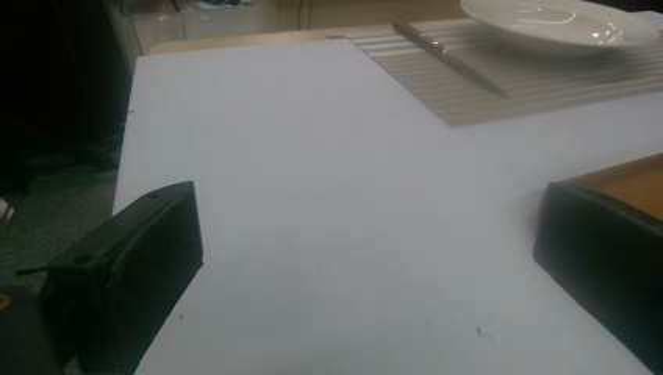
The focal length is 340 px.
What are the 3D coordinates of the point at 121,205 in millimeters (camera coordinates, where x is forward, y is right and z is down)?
(196, -122, 10)

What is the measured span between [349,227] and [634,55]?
468 millimetres

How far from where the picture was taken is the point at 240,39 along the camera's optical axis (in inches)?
18.13

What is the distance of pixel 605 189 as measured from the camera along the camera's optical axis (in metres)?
0.212

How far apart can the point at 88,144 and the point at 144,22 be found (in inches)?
73.65

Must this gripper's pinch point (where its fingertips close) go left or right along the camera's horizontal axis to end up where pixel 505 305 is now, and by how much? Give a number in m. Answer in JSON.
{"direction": "right", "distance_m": 0.071}

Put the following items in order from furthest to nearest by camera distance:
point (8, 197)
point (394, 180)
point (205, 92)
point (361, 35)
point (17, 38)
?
point (8, 197)
point (17, 38)
point (361, 35)
point (205, 92)
point (394, 180)

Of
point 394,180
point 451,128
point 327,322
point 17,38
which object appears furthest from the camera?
point 17,38

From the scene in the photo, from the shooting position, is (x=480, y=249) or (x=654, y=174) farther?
(x=654, y=174)

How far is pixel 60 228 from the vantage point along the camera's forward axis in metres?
1.040

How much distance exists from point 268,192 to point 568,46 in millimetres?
337

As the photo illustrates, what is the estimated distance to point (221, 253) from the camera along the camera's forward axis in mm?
173

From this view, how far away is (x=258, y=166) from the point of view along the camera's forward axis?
0.225 meters

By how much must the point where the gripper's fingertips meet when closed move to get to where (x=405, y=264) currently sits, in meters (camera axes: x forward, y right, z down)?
(0.060, 0.028, 0.037)

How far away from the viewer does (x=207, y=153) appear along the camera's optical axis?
9.22 inches

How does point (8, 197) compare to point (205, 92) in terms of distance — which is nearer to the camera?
point (205, 92)

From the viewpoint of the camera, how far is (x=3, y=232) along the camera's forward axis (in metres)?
1.018

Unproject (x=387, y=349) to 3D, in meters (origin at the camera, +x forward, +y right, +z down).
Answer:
(0.140, 0.023, 0.067)

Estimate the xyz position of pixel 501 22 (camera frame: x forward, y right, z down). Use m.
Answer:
(0.450, 0.226, -0.221)

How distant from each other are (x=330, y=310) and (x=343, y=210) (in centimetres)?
6.3

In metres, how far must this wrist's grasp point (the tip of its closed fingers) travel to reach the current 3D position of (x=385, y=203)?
0.095

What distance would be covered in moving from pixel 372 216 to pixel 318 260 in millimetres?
43

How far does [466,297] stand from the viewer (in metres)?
0.159

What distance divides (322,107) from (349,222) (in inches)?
5.16

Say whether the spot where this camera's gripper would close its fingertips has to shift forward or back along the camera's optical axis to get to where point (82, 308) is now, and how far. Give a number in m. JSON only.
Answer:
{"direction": "back", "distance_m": 0.056}

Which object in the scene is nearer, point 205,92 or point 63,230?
point 205,92

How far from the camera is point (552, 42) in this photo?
1.113 ft
